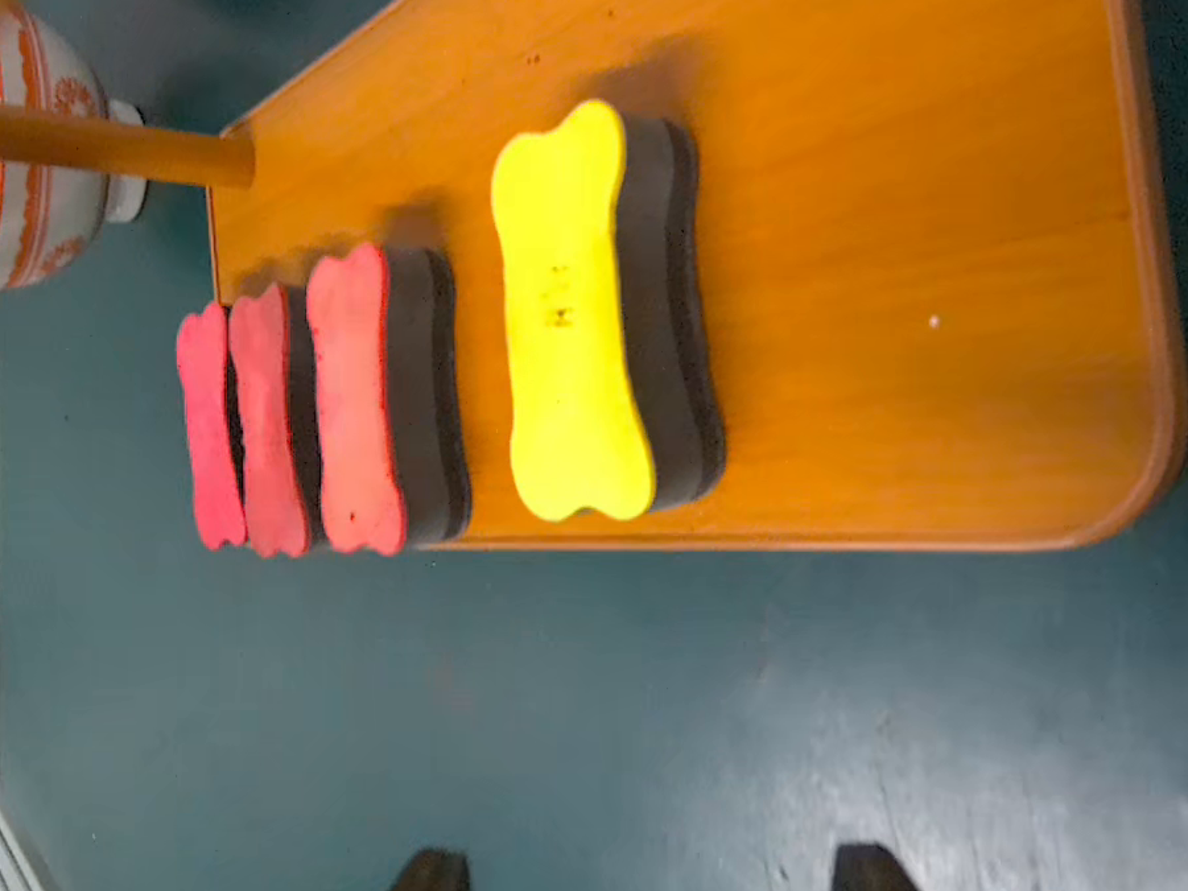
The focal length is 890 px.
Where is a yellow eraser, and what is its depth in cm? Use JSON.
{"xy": [577, 438], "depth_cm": 16.4}
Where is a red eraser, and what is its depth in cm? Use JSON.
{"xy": [207, 329], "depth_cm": 27.1}
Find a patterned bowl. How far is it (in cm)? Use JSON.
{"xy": [23, 218], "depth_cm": 33.4}
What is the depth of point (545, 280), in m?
0.17
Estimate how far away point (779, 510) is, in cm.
16.0
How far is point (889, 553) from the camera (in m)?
0.16
